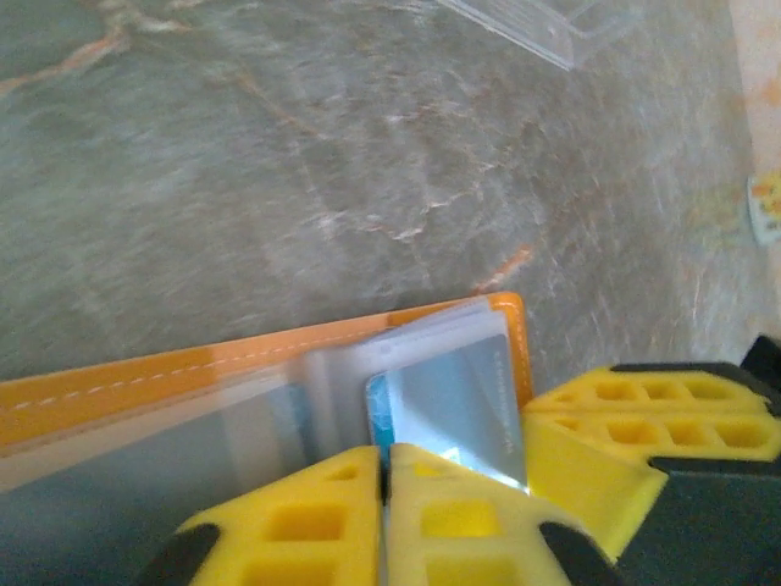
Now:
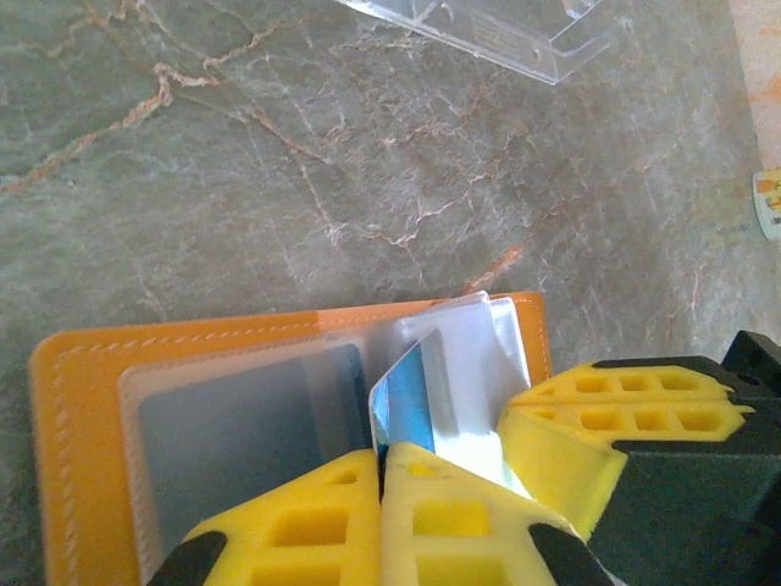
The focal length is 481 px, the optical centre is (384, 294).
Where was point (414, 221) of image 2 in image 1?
[419, 213]
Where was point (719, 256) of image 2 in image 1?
[717, 261]
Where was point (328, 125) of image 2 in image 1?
[326, 94]
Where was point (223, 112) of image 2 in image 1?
[197, 67]
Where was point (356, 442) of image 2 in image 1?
hidden
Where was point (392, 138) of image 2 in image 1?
[398, 115]
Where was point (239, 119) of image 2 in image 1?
[217, 77]
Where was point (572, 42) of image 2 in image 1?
[588, 24]
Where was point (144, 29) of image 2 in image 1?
out of view
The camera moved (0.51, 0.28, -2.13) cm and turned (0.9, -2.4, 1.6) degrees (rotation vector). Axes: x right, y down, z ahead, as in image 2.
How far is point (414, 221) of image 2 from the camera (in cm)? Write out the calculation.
Same point in image 1: (419, 213)
Lens distortion: small
Without the rotation = (419, 213) rotated by (-0.9, 2.4, -1.6) degrees = (437, 219)
Disparity in x = 437 - 414 = 23 px
Pixels from centre = 437 - 384 = 53 px
Depth = (focal length × move right - pixels from centre × move ahead) / disparity = (481 × 0.51 - 53 × (-2.13)) / 23 = (245.31 - (-112.89)) / 23 = 358.2 / 23 = 15.6 cm
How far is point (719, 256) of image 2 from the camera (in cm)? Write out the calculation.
Same point in image 1: (717, 261)
Lens distortion: small
Without the rotation = (717, 261) rotated by (-0.9, 2.4, -1.6) degrees = (746, 258)
Disparity in x = 746 - 719 = 27 px
Pixels from centre = 746 - 384 = 362 px
Depth = (focal length × move right - pixels from centre × move ahead) / disparity = (481 × 0.51 - 362 × (-2.13)) / 27 = (245.31 - (-771.06)) / 27 = 1016.37 / 27 = 37.6 cm
